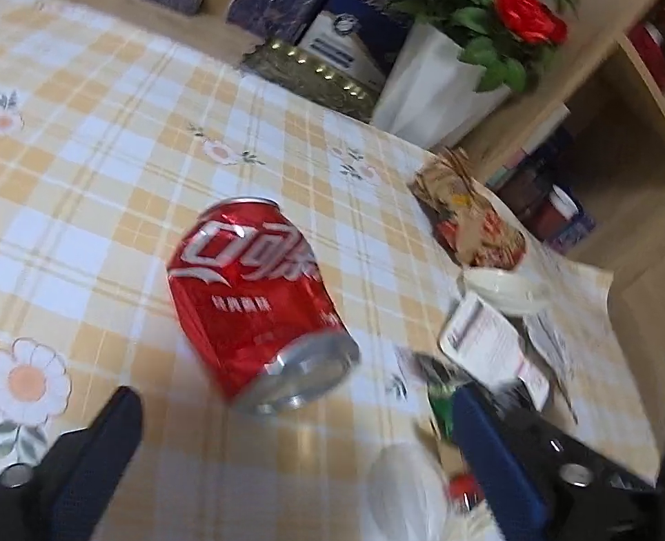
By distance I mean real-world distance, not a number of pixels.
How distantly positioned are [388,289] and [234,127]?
18.8cm

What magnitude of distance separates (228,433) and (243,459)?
0.014 meters

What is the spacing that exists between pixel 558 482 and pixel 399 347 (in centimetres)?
22.5

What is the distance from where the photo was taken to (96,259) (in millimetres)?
193

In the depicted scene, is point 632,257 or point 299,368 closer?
point 299,368

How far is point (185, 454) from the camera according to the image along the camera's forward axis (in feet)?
0.537

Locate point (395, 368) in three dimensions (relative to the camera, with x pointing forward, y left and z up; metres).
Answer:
(0.277, -0.043, -0.065)

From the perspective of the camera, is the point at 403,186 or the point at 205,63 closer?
the point at 205,63

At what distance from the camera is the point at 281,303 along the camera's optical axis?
0.196 m

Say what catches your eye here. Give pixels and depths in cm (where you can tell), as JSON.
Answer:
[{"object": "can", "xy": [260, 302], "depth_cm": 19.0}, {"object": "clear round lid", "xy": [408, 495]}]

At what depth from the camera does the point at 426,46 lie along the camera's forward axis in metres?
0.502

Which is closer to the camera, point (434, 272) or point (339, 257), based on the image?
point (339, 257)

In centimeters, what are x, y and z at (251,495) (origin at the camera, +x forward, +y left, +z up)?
(16.9, 3.4, -10.1)

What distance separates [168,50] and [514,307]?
41.6 cm

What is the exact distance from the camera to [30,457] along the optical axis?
12.1 centimetres

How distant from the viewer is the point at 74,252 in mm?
187

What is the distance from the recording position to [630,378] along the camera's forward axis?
0.651 meters

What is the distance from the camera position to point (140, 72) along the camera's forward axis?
31.9cm
